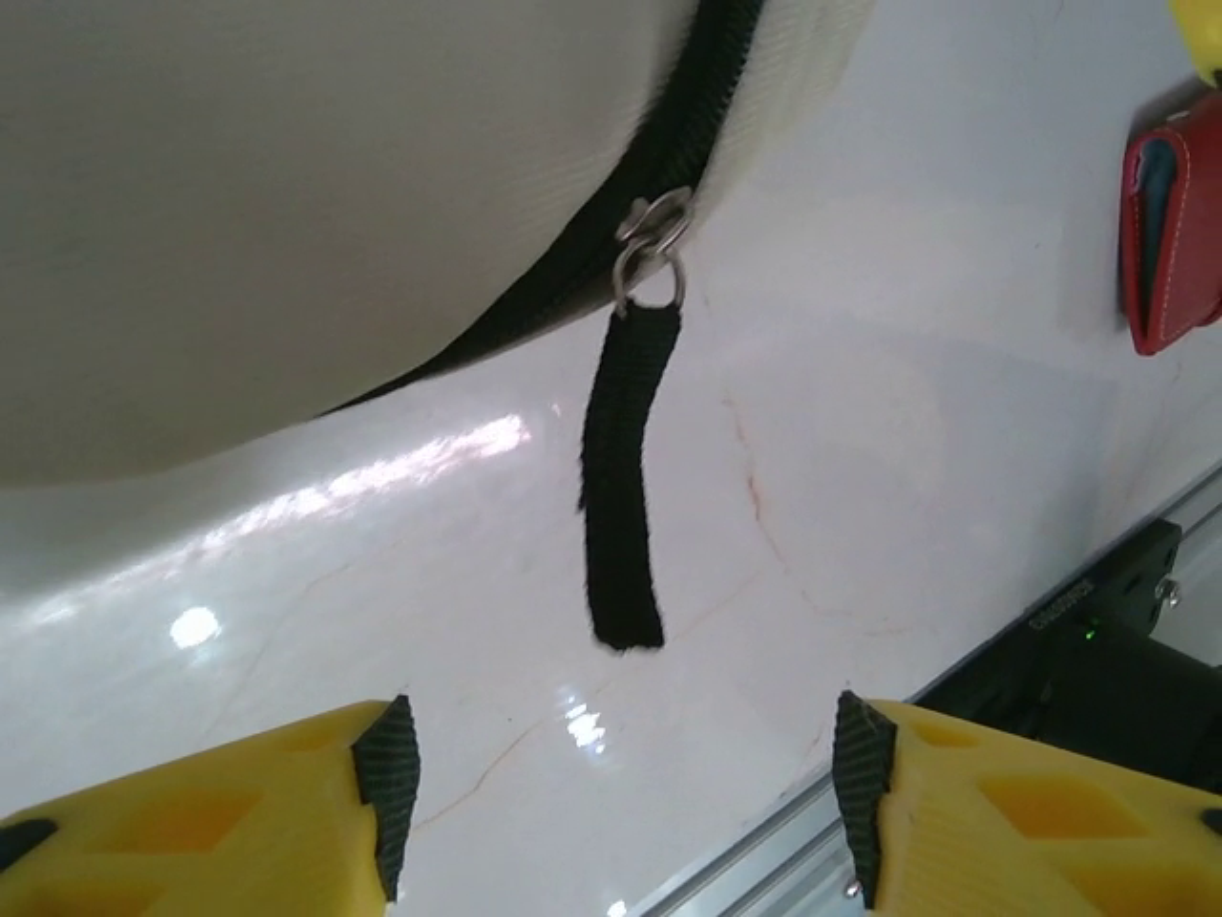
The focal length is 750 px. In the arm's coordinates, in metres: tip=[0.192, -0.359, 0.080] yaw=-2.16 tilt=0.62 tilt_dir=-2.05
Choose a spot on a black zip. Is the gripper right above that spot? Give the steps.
Black zip: at (669, 153)
Spot straight below the gripper: (431, 546)
Error right in the image ≈ 0.037 m
Error up in the image ≈ 0.067 m
Image right, in the arm's axes = (cos(yaw), sin(yaw)) = (cos(-2.16), sin(-2.16)) = (-0.556, -0.831)
Image up, in the arm's axes = (-sin(yaw), cos(yaw)) = (0.831, -0.556)
Move = error right × image right + error up × image up = 0.037 × (-0.556, -0.831) + 0.067 × (0.831, -0.556) = (0.035, -0.068) m
Target = tip + move = (0.192, -0.359) + (0.035, -0.068) = (0.227, -0.427) m
Distance to move = √(0.035² + (-0.068)²) = 0.076 m
Lined up (within 0.02 m)? 0.076 ≥ 0.02, so no
